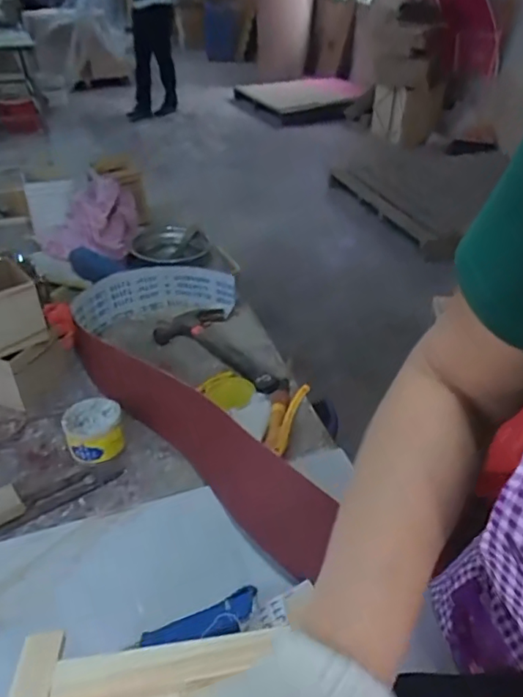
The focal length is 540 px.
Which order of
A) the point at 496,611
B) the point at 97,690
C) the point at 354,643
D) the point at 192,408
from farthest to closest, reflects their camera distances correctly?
the point at 192,408, the point at 496,611, the point at 97,690, the point at 354,643

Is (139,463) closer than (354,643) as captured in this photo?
No

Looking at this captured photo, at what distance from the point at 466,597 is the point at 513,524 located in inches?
9.91

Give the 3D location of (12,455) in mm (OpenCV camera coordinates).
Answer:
(-352, 151, 766)

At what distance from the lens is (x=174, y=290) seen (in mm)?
1032

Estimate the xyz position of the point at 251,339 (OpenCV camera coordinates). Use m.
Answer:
(-0.018, -0.017, 0.989)

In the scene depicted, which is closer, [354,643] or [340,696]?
[340,696]

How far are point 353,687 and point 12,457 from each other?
2.118 ft

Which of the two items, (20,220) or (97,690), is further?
(20,220)

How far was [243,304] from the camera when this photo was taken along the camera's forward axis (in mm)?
1086

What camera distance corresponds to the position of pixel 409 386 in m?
0.384

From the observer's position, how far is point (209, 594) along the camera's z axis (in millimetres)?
592

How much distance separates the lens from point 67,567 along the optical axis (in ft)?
1.955

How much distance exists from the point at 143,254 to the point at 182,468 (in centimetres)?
55.2

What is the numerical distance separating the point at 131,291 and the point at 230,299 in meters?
0.184

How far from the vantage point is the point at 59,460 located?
750 mm

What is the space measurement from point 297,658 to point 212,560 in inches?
13.78

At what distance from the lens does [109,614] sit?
56.2cm

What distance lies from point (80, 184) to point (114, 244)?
20.8cm

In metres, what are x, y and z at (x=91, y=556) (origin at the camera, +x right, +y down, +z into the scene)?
(-0.188, 0.232, 0.601)

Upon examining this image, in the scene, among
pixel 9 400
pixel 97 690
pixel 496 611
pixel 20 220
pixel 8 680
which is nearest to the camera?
pixel 97 690

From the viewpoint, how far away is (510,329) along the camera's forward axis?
12.06 inches

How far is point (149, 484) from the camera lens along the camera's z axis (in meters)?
0.720
